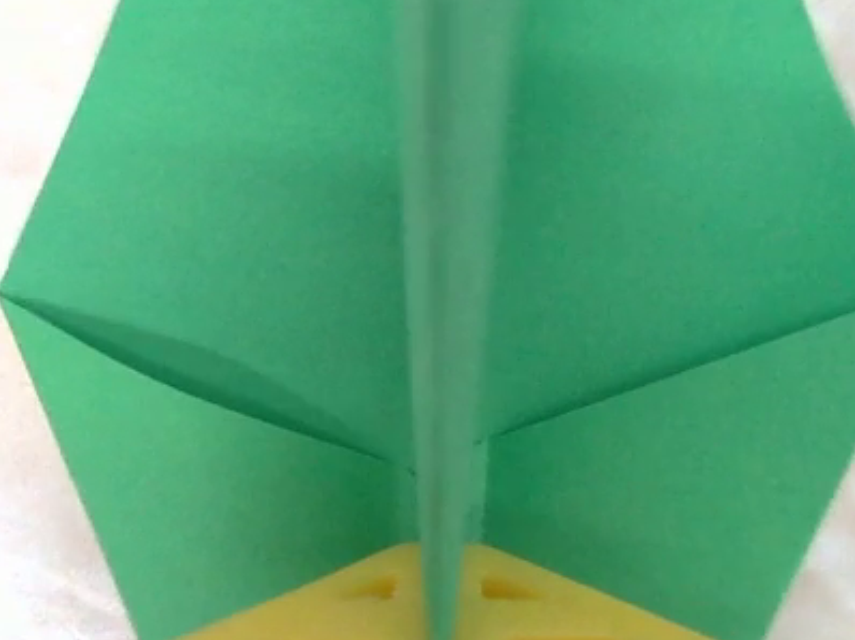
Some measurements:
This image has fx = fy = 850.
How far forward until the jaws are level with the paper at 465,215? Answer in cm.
2.6
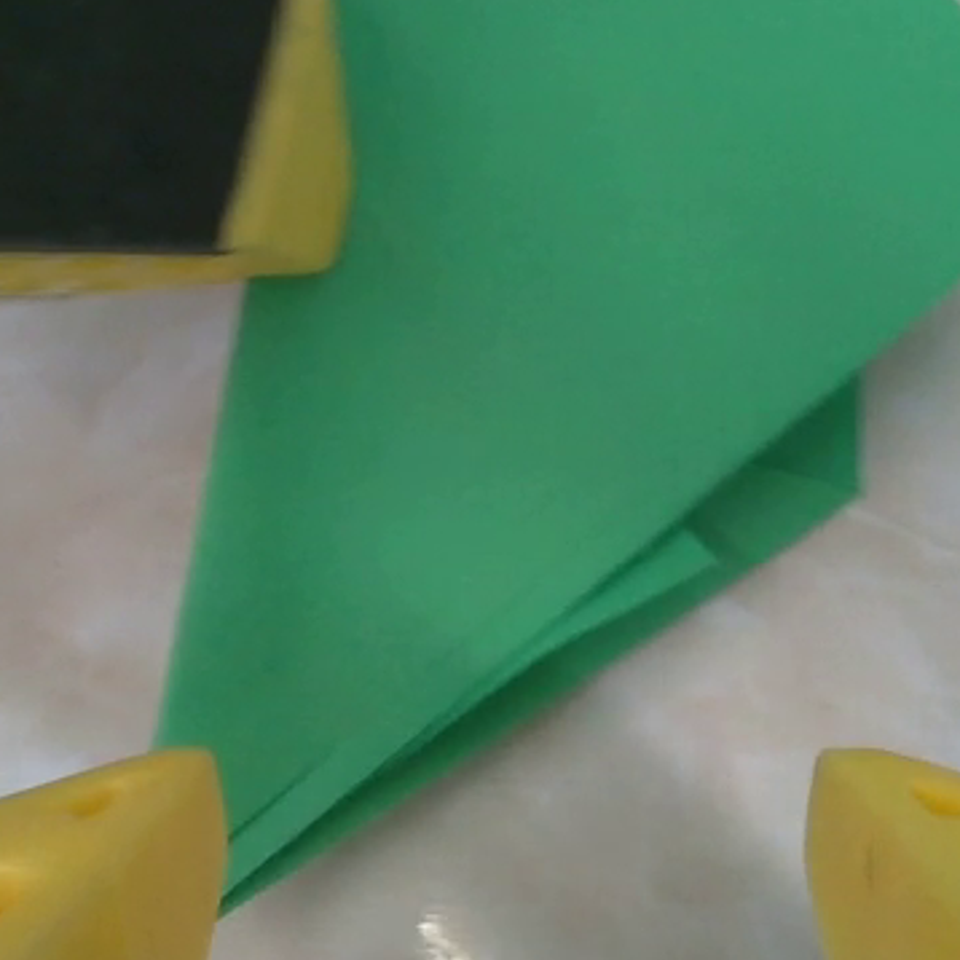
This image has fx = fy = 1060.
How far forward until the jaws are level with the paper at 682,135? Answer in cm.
9.3
